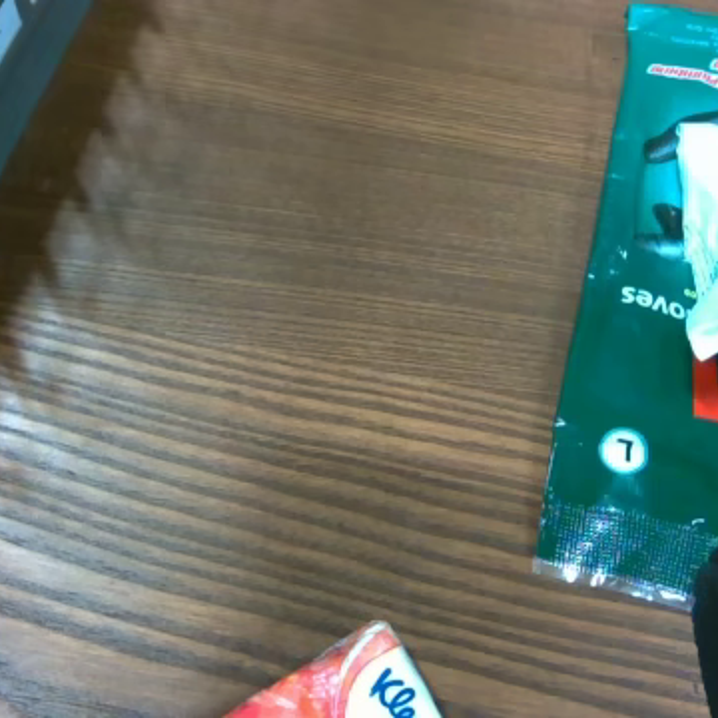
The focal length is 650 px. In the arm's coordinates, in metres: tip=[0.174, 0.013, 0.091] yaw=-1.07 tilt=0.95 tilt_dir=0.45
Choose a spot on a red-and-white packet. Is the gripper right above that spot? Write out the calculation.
Red-and-white packet: at (363, 681)
Going straight down, the gripper lands at: (322, 645)
Gap right in the image ≈ 0.012 m
Gap up in the image ≈ -0.010 m
Image right, in the arm's axes = (cos(yaw), sin(yaw)) = (cos(-1.07), sin(-1.07)) = (0.480, -0.877)
Image up, in the arm's axes = (-sin(yaw), cos(yaw)) = (0.877, 0.480)
Move = gap right × image right + gap up × image up = 0.012 × (0.480, -0.877) + (-0.010) × (0.877, 0.480) = (-0.003, -0.015) m
Target = tip + move = (0.174, 0.013) + (-0.003, -0.015) = (0.171, -0.002) m
Distance to move = √((-0.003)² + (-0.015)²) = 0.015 m
Lined up (within 0.02 m)? 0.015 < 0.02, so yes
